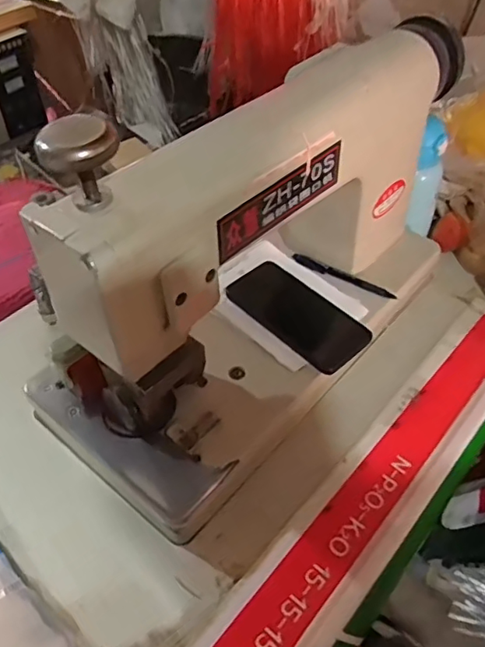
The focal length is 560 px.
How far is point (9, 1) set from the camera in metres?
1.51

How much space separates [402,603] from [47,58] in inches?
76.11

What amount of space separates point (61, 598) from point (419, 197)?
0.62 meters

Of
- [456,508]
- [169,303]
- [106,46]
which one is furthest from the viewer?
[106,46]

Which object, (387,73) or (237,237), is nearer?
(237,237)

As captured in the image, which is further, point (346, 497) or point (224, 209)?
point (346, 497)

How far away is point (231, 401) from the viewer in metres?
0.57

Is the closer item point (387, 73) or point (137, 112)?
point (387, 73)

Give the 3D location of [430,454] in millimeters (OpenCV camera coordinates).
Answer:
(193, 134, 571)

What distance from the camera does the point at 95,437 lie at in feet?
1.80

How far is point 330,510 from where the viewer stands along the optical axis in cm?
53.3

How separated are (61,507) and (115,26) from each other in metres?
1.34

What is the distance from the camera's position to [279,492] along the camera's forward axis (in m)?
0.55

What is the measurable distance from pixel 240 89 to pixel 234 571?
97.8 cm

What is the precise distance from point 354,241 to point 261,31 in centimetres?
64.7

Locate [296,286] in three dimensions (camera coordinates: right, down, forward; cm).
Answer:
(6.5, -4.3, 66.5)

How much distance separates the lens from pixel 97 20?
1499 mm

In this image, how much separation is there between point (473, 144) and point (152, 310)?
653mm

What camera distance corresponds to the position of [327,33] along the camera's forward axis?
1071 millimetres

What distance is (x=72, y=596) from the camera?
1.615ft

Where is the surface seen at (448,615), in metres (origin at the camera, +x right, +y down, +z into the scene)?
(0.396, 0.561, 1.067)

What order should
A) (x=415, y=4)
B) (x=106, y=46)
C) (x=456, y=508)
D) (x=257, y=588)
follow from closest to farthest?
(x=257, y=588)
(x=415, y=4)
(x=456, y=508)
(x=106, y=46)

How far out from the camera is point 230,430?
1.801 ft
